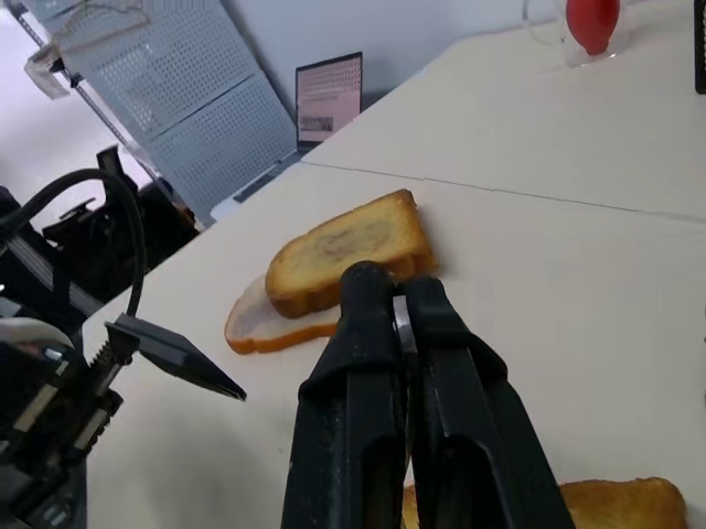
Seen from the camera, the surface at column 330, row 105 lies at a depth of 1060 mm.
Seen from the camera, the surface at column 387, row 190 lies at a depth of 467 mm.
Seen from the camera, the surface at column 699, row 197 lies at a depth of 263 mm.
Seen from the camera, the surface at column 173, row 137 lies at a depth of 1388 mm.
